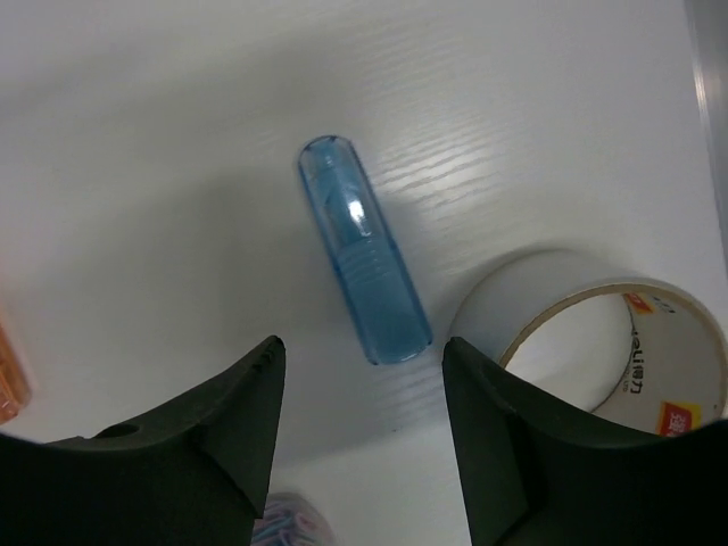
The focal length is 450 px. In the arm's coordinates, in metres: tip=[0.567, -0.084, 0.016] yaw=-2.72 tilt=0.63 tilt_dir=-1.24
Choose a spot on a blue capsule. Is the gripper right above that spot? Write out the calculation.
Blue capsule: at (364, 267)
Where the gripper would land: (360, 325)
Gap right in the image ≈ 0.001 m
Gap up in the image ≈ 0.022 m
Image right, in the arm's axes = (cos(yaw), sin(yaw)) = (cos(-2.72), sin(-2.72)) = (-0.912, -0.409)
Image up, in the arm's axes = (-sin(yaw), cos(yaw)) = (0.409, -0.912)
Move = gap right · image right + gap up · image up = 0.001 · (-0.912, -0.409) + 0.022 · (0.409, -0.912) = (0.008, -0.020) m
New position = tip + move = (0.567, -0.084) + (0.008, -0.020) = (0.575, -0.104) m
Length of the move = √(0.008² + (-0.020)²) = 0.022 m
Lined up (within 0.02 m)? 0.022 ≥ 0.02, so no
